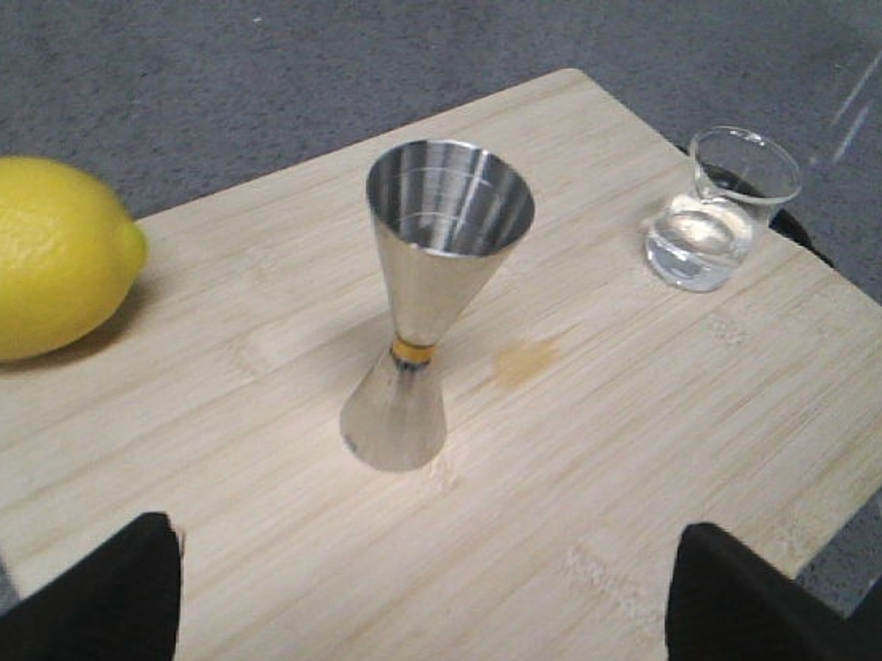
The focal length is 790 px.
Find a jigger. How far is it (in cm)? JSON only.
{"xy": [424, 305], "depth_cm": 23.1}
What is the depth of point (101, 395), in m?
0.290
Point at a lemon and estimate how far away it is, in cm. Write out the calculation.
Pixel: (21, 257)
Edge pixels: (35, 157), (35, 356)
Size in pixels = 356 - 157 = 199 px
Actual size ≈ 6.8 cm
Depth = focal length · actual size / size in pixels = 790 · 6.8 / 199 = 27.0 cm
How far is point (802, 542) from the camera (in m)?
0.301
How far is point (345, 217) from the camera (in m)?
0.370
